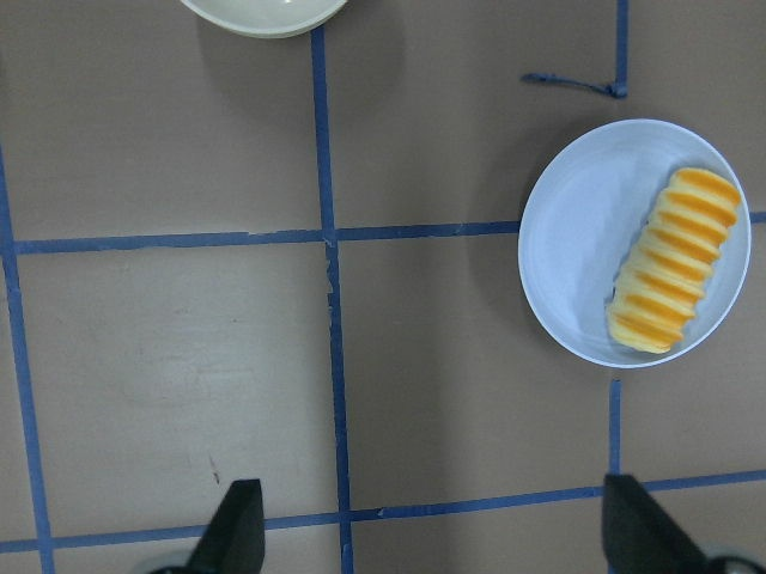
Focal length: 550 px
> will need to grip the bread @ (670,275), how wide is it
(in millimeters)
approx. 63 millimeters
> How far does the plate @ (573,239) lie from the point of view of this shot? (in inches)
approx. 18.4 inches
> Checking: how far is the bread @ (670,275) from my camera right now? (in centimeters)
approx. 43.6 centimeters
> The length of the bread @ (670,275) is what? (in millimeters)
approx. 152 millimeters
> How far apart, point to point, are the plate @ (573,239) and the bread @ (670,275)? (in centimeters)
approx. 7.9 centimeters
